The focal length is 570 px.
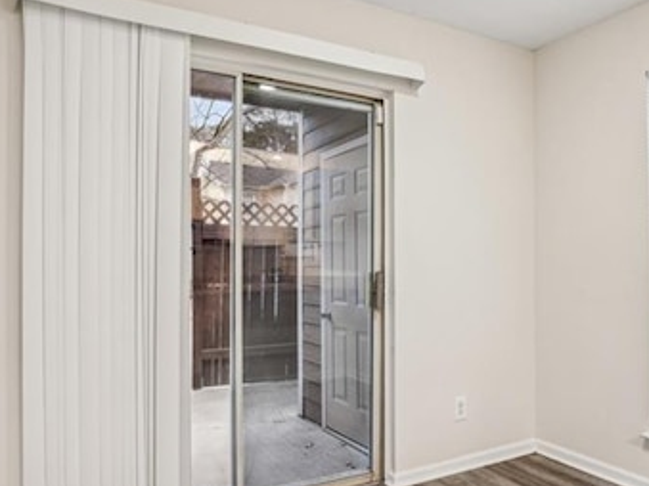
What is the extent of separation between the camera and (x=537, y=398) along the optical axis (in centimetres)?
346

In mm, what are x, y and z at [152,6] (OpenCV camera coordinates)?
(-677, -953, 2535)

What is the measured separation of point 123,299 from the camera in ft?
8.06

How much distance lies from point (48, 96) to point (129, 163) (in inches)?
14.0

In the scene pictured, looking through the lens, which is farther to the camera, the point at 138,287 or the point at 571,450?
the point at 571,450

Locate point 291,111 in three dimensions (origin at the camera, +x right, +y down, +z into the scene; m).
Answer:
(-0.15, -0.67, 3.07)

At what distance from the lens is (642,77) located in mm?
2851

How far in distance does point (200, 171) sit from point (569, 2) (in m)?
2.06

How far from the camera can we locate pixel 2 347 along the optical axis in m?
2.33

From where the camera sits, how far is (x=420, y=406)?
10.2 ft

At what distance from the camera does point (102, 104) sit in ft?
8.10

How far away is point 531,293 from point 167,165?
2277 mm

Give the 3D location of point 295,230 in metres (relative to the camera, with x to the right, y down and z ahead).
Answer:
(-0.13, -0.06, 3.05)

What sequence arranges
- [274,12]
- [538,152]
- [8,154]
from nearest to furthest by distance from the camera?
[8,154] < [274,12] < [538,152]

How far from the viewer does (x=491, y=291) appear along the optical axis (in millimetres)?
3374

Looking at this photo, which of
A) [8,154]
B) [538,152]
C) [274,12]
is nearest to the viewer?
[8,154]

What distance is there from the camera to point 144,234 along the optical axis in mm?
2503

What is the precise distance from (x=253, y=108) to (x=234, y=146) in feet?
0.85

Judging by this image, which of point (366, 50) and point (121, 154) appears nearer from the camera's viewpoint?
point (121, 154)

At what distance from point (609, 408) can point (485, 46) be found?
2.23 metres

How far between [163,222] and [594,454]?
259 centimetres

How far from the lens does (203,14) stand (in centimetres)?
267
